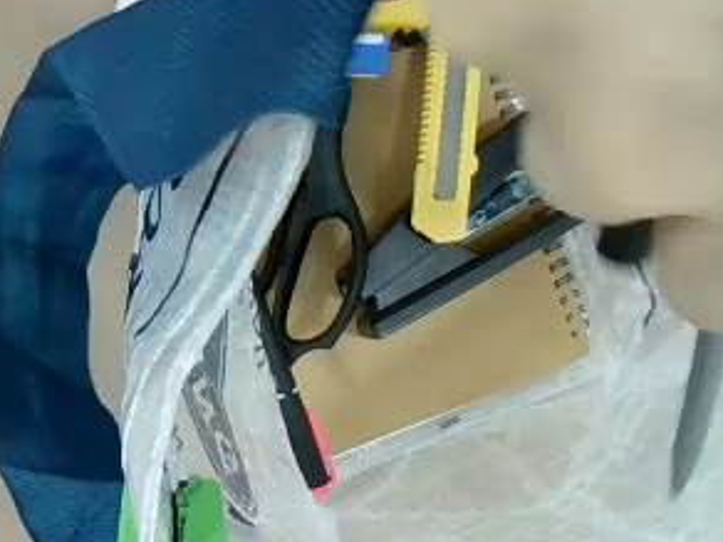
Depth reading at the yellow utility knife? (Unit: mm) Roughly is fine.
approx. 365 millimetres
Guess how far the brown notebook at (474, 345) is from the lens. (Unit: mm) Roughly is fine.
approx. 424 millimetres
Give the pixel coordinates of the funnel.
The camera can't see the funnel from here.
